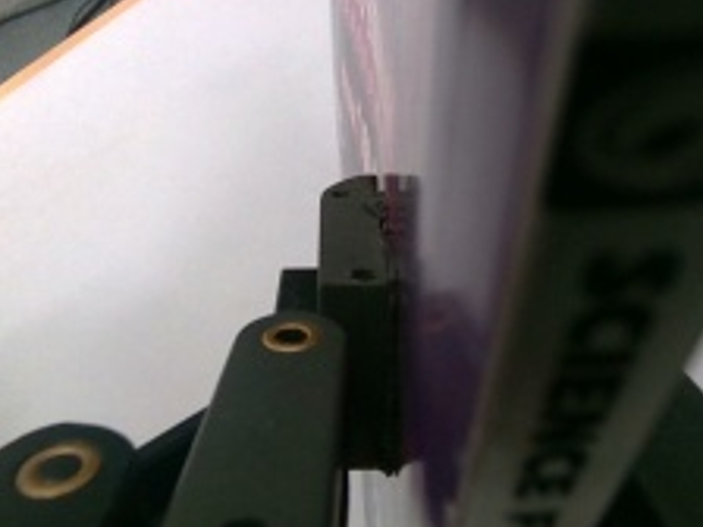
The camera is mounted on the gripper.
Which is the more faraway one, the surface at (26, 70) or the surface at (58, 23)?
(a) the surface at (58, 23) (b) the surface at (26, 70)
a
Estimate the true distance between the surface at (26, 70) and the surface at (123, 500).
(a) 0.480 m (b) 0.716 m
a
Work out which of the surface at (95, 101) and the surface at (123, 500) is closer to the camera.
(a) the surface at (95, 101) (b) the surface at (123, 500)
b
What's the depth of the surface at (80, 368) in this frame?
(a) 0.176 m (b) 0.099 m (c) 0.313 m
c
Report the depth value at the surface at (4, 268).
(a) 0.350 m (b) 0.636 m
a
